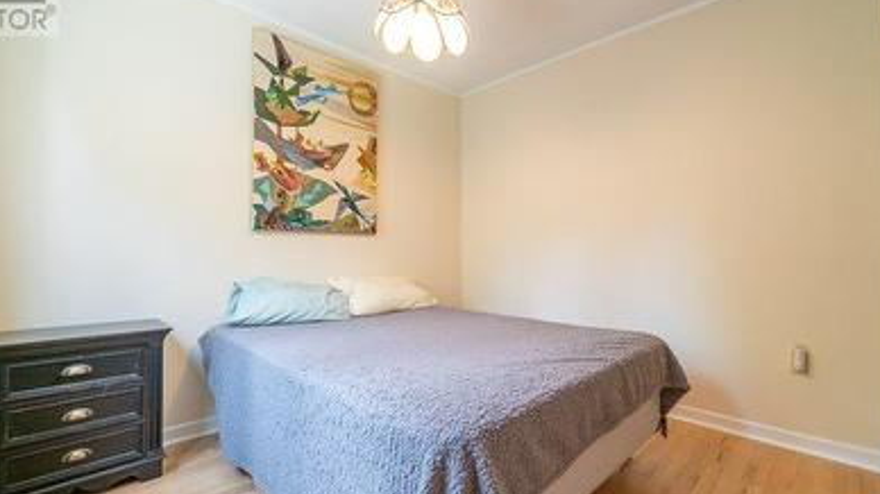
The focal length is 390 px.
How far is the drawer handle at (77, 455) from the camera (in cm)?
161.6
